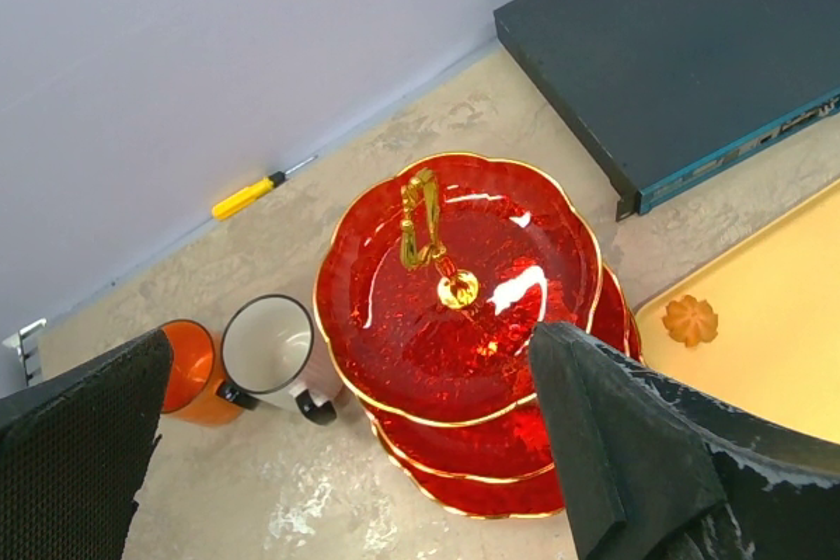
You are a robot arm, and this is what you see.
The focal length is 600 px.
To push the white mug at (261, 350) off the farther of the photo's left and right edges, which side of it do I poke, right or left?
left
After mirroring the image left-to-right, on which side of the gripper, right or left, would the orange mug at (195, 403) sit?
right
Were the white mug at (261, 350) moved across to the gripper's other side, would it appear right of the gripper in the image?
yes
